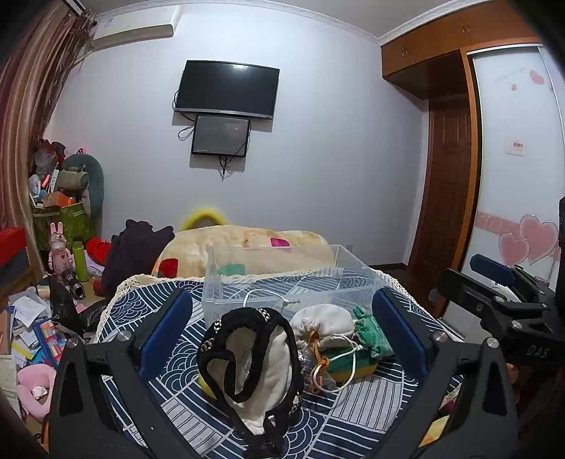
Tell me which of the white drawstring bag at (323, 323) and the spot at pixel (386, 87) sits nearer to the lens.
The white drawstring bag at (323, 323)
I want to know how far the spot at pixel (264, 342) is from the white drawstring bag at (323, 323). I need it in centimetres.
8.8cm
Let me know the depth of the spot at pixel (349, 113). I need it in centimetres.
163.0cm
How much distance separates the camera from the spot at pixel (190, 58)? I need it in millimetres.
1175mm
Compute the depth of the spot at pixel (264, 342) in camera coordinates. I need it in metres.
0.153m
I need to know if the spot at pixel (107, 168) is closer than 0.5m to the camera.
Nope
